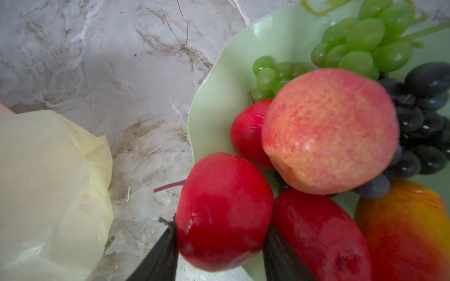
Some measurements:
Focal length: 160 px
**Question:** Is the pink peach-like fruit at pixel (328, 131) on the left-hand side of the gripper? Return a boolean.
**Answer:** False

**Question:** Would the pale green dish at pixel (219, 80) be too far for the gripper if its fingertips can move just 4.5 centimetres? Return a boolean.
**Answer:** True

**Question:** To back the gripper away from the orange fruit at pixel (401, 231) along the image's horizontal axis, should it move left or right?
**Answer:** Left.

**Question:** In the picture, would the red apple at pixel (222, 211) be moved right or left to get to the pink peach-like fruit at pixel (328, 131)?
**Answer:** Right.

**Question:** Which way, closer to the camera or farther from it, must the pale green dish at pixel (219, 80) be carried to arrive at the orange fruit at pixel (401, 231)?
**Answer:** Closer.

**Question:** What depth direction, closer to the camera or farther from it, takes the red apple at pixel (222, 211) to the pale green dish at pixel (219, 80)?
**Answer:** Farther.

